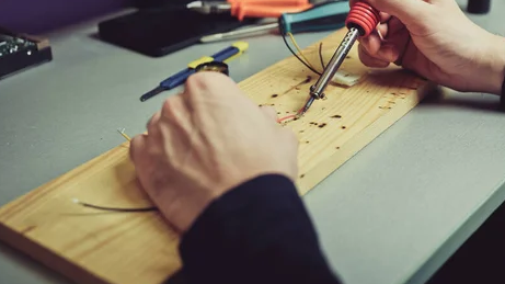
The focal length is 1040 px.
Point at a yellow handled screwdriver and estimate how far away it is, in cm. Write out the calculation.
Position in the image: (196, 68)
Edges: (139, 99), (247, 43)
Span in the image = sqrt((247 - 139)^2 + (99 - 43)^2) = 122 px
Real span: about 15.3 cm
Distance = focal length * real span / span in the image = 1040 * 15.3 / 122 = 130.4 cm
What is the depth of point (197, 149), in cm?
101.2
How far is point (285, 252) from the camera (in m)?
0.936
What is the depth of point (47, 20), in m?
1.491
